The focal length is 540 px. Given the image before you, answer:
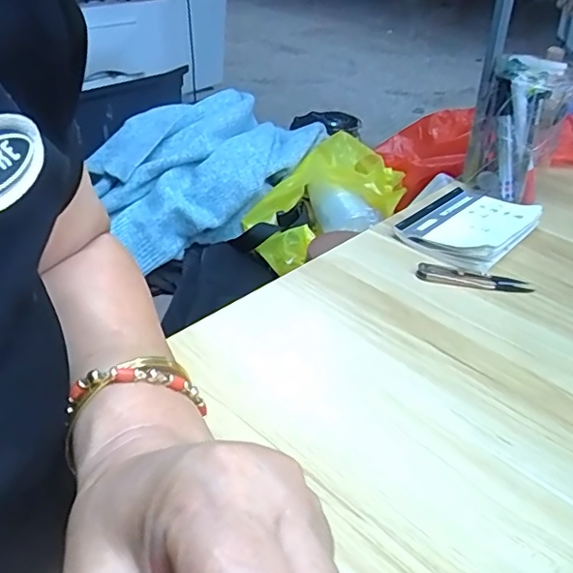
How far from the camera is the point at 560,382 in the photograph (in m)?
0.400

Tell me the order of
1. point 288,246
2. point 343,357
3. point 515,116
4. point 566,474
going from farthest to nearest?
point 288,246
point 515,116
point 343,357
point 566,474

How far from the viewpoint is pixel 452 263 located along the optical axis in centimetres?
51.1

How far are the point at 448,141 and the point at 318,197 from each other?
0.778ft

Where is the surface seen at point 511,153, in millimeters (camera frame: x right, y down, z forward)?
(246, -145, 592)

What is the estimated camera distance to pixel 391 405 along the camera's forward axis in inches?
14.79

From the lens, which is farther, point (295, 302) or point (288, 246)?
point (288, 246)

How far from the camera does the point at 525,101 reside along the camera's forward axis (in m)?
0.562

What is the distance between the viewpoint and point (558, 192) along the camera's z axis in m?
0.685

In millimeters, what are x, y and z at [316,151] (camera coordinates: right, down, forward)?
(46, -204, 818)

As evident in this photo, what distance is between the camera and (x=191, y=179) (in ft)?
2.433

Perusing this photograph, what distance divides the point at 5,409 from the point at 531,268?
480 millimetres

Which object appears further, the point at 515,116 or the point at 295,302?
the point at 515,116

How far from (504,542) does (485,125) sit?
0.452 m

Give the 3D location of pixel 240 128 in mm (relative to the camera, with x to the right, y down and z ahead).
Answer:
(-70, -242, 830)

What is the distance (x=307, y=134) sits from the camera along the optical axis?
2.735 ft

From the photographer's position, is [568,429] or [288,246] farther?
[288,246]

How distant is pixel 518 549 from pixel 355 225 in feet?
1.412

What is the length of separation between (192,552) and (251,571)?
14 millimetres

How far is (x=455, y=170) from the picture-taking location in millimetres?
716

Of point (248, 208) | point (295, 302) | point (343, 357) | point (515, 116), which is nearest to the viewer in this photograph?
point (343, 357)

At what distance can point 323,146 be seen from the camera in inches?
31.88

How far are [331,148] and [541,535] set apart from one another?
0.596 meters
